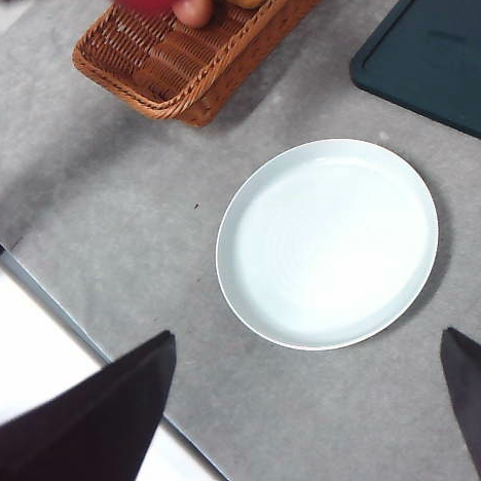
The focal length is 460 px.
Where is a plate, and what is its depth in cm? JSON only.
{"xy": [327, 243], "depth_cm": 38.7}
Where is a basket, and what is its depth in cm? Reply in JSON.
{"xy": [192, 44], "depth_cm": 53.3}
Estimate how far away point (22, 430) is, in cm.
7.6
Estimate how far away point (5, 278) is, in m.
0.478
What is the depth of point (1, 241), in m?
0.505
